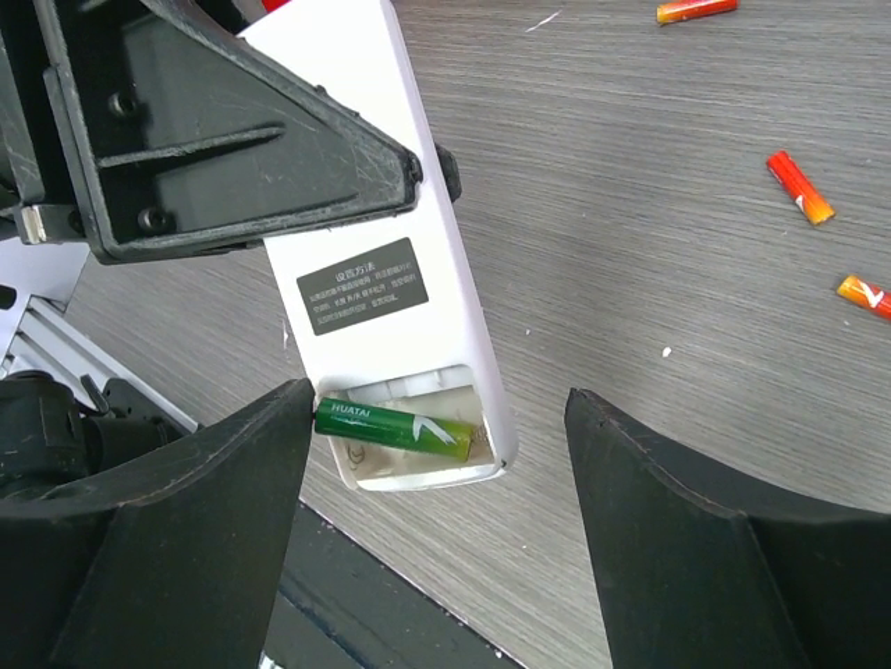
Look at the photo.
What's the straight-line gap from fingertip to the black label? Round it. Answer in a sentence.
=> The gap between the jaw tips and the black label is about 4 cm.
What's the distance from the claw tips to the red-orange battery at <868, 296>? Round it. Reply in plain English.
=> Distance from the fingertips to the red-orange battery at <868, 296>: 22 cm.
From the wrist camera, does the green battery at <391, 428> show up left or right of the gripper? Answer in a sentence.
=> To line up with the green battery at <391, 428>, the gripper must shift left.
